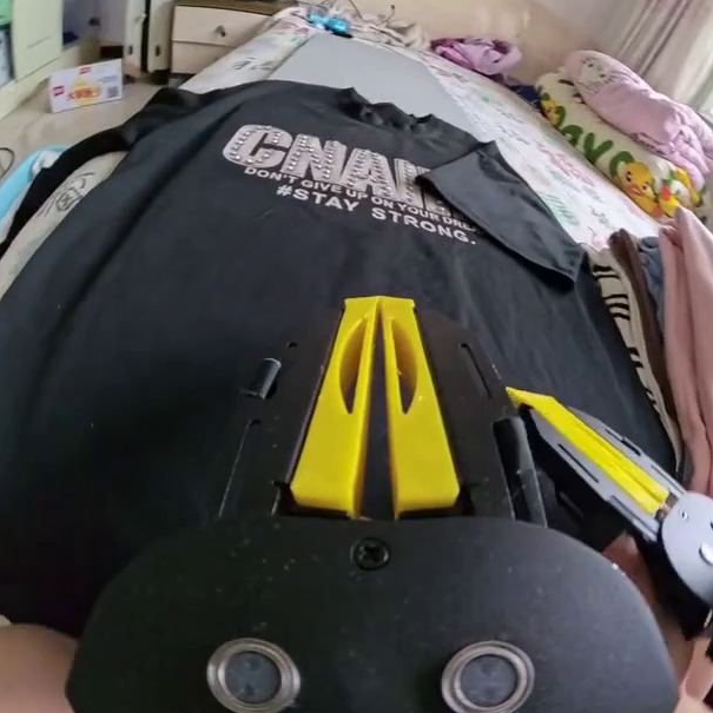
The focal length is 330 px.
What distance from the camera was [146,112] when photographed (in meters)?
0.356

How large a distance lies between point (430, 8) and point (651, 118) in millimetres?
1456

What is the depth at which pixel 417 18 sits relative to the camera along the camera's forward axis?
1.246m

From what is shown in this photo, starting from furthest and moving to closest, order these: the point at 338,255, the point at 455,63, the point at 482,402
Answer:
the point at 455,63 → the point at 338,255 → the point at 482,402

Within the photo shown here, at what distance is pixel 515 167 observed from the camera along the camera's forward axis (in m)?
0.575

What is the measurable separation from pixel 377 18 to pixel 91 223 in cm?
196.4

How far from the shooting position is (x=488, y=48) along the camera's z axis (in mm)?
1267

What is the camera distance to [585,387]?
284 mm

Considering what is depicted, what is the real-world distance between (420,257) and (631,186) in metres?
1.282

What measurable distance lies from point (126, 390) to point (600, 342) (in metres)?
0.451

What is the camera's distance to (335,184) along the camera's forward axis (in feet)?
1.089

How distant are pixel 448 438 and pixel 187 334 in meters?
0.185

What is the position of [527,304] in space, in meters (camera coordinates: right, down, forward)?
(0.180, -0.050, 0.316)

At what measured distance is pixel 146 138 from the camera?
0.912ft

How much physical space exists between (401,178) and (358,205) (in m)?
0.103

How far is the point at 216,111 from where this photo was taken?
1.169 feet

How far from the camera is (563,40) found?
4.132 feet

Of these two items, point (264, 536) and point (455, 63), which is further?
point (455, 63)

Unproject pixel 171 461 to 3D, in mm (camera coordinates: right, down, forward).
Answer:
(-100, 60, 164)

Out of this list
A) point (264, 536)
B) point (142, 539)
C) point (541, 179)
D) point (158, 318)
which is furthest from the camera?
point (541, 179)

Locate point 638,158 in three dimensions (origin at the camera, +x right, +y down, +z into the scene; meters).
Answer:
(1.096, -0.711, 0.821)

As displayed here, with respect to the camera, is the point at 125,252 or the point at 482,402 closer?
the point at 482,402

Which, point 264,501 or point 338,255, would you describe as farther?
point 338,255
